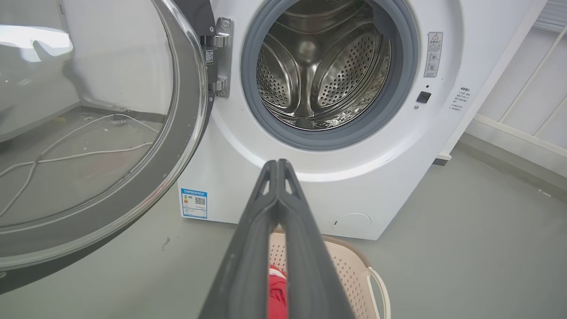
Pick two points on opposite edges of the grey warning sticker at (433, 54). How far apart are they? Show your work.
True size ≈ 8.0 cm
Endpoints: (431, 77), (435, 32)
Apparent size = sqrt((435 - 431)^2 + (77 - 32)^2) = 45 px
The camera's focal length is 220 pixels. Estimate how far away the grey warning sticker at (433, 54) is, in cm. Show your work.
Distance from the camera = focal length * true size / apparent size = 220 * 8.0 / 45 = 39.1 cm
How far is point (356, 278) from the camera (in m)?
0.485
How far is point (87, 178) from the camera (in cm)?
26.5
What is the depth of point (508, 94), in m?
1.430
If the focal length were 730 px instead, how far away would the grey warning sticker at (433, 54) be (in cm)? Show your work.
Distance from the camera = focal length * true size / apparent size = 730 * 8.0 / 45 = 129.8 cm
